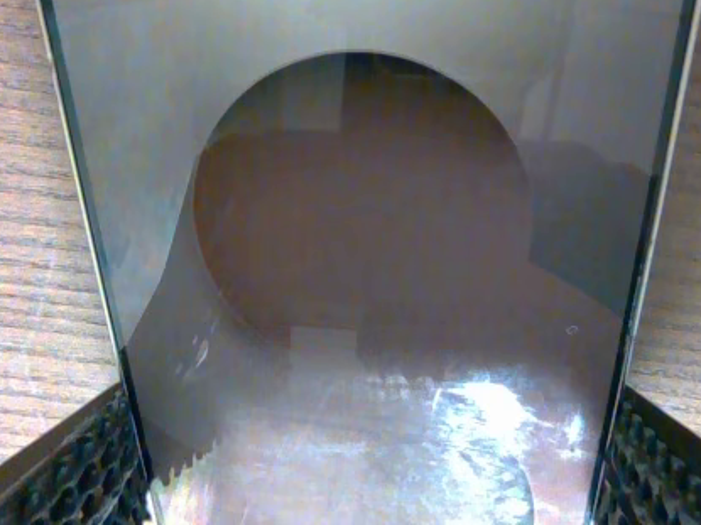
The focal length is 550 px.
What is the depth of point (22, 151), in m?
0.081
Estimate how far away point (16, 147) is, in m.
0.081
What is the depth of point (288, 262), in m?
0.086
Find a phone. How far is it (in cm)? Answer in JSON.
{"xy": [372, 93], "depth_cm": 7.6}
